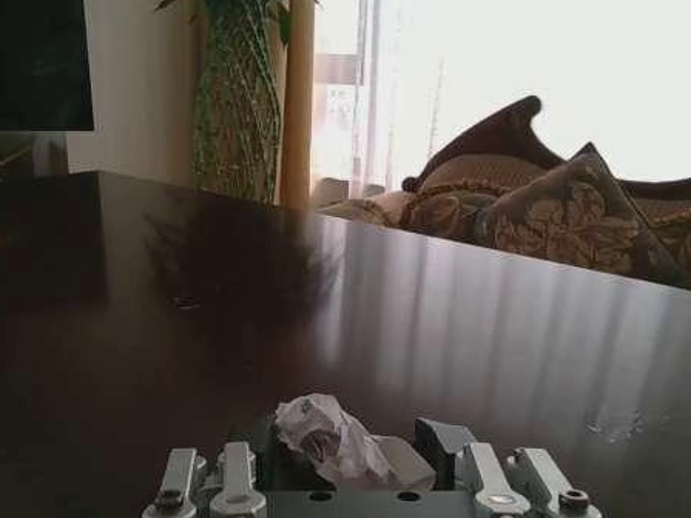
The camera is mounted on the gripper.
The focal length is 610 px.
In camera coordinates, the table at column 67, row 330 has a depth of 29.7 centimeters.
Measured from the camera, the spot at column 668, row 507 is 19.8 centimeters away.
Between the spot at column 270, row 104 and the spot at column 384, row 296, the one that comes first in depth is the spot at column 384, row 296.
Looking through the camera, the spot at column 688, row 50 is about 192.9 centimeters away.
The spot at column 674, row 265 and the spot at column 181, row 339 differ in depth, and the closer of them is the spot at column 181, row 339.
